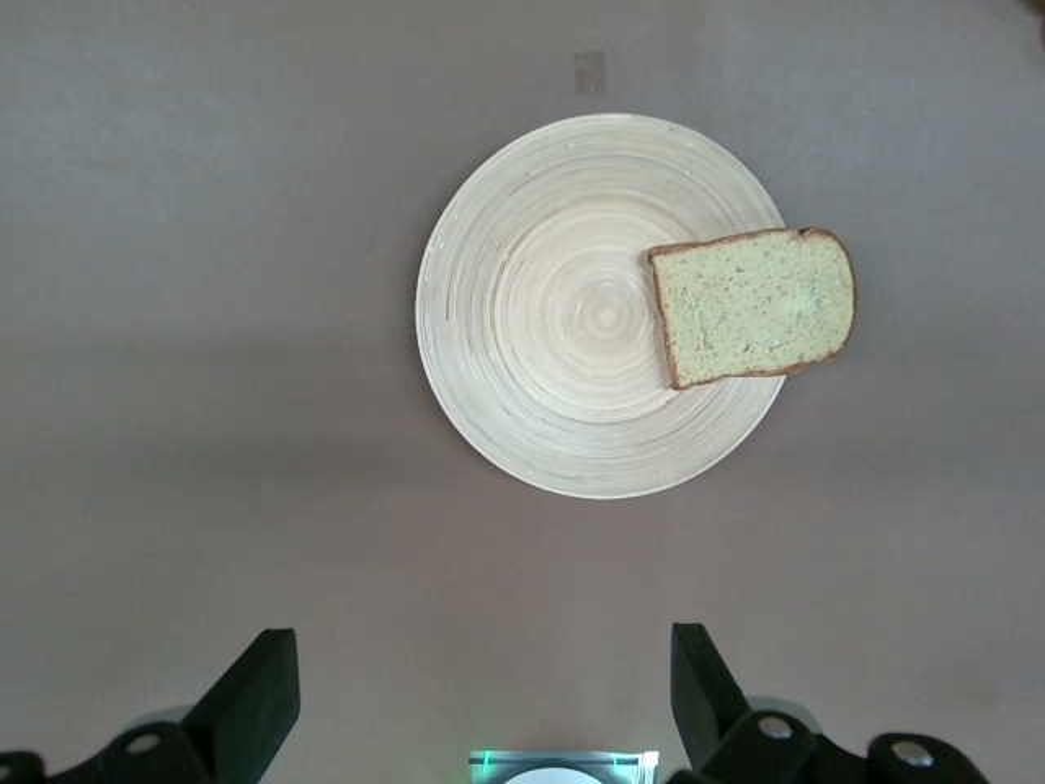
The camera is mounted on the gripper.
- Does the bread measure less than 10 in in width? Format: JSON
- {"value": true}
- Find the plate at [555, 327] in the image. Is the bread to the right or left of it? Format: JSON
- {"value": "right"}
